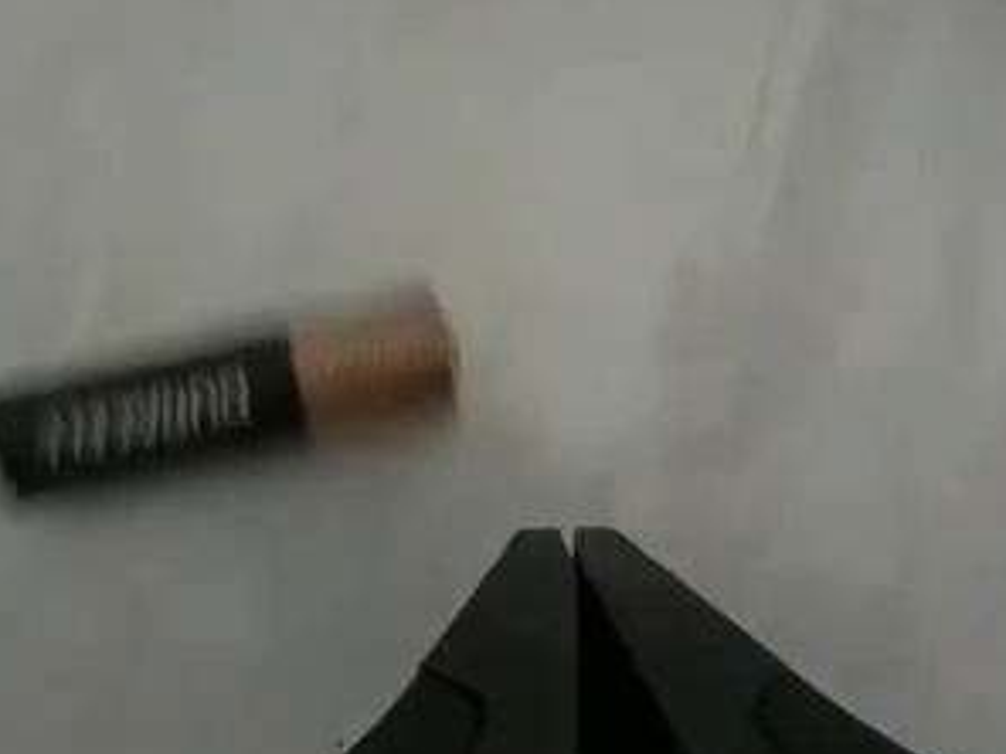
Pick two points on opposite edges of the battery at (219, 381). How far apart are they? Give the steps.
True span ≈ 1.2 cm
Opposite edges: (211, 343), (234, 453)
Span in the image = √((234 - 211)² + (453 - 343)²) = 112 px
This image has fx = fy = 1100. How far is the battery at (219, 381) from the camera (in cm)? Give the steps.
Distance from the camera = focal length × true span / span in the image = 1100 × 1.2 / 112 = 11.8 cm
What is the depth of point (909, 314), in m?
0.133
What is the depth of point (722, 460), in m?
0.130
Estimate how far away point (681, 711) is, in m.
0.068
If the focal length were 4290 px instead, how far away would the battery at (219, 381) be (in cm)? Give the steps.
Distance from the camera = focal length × true span / span in the image = 4290 × 1.2 / 112 = 46.0 cm
